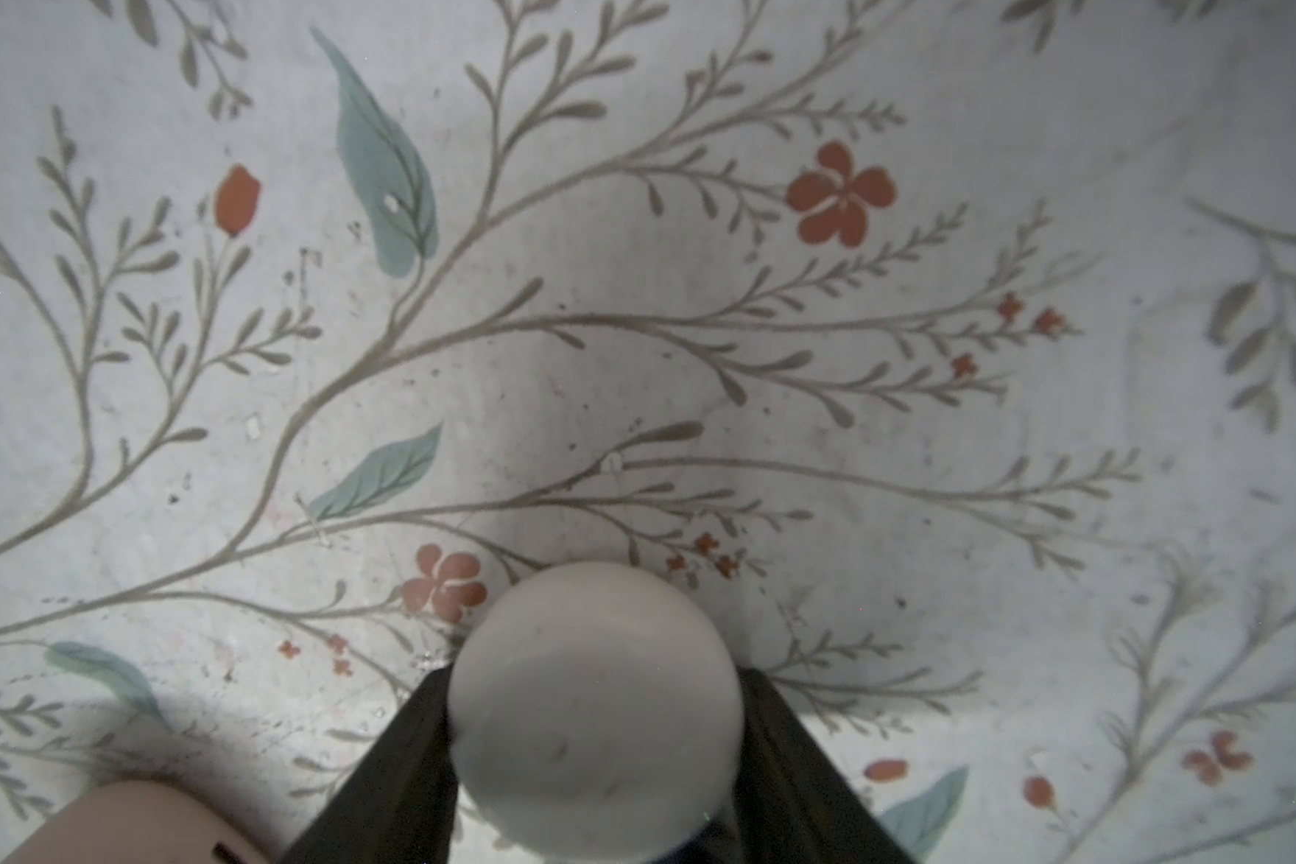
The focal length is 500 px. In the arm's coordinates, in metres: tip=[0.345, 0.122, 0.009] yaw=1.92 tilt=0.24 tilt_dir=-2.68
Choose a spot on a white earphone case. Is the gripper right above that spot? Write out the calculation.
White earphone case: at (597, 707)
Where the gripper would land: (603, 696)
Offset right in the image ≈ -0.001 m
Offset up in the image ≈ 0.014 m (measured parallel to the ground, though from here the point appears below the landing spot)
Image right, in the arm's axes = (cos(yaw), sin(yaw)) = (cos(1.92), sin(1.92)) = (-0.342, 0.940)
Image up, in the arm's axes = (-sin(yaw), cos(yaw)) = (-0.940, -0.342)
Move = offset right × image right + offset up × image up = -0.001 × (-0.342, 0.940) + 0.014 × (-0.940, -0.342) = (-0.013, -0.006) m
Goal = tip + move = (0.345, 0.122) + (-0.013, -0.006) = (0.332, 0.116) m
Distance to move = √((-0.013)² + (-0.006)²) = 0.014 m
Lined up (within 0.02 m)? 0.014 < 0.02, so yes
